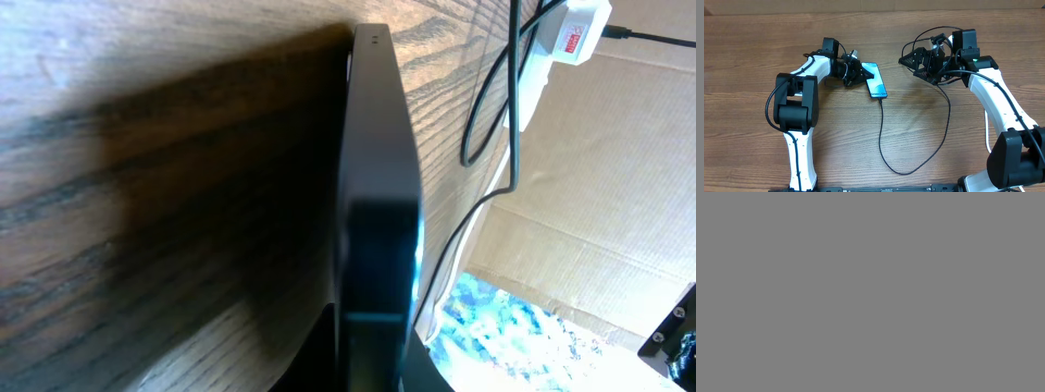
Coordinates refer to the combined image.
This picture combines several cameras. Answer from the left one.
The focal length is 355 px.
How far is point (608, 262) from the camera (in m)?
0.808
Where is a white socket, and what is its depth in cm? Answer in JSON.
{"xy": [574, 30], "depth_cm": 31.5}
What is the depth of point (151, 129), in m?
0.053
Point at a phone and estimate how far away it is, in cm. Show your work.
Position in the image: (380, 163)
Edges: (337, 208), (420, 208)
Apparent span = 420 - 337 = 83 px
Actual span ~ 1.1 cm
Depth = focal length * actual span / apparent span = 355 * 1.1 / 83 = 4.7 cm
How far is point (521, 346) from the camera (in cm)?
99.6
